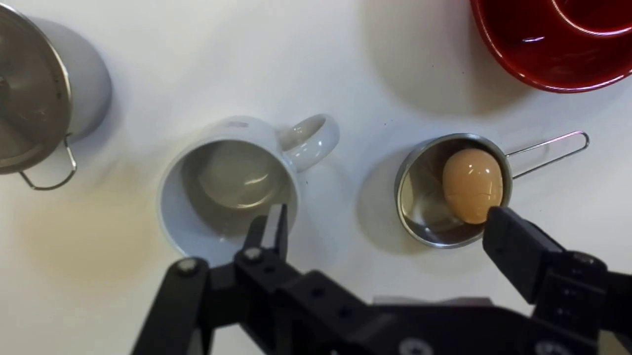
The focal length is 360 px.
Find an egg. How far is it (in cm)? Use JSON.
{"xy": [472, 174], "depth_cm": 27.7}
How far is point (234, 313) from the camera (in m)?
0.113
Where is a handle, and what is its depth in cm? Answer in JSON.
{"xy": [578, 132], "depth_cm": 31.3}
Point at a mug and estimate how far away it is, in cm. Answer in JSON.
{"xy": [229, 178], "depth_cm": 29.4}
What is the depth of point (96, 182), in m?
0.292
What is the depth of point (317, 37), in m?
0.277
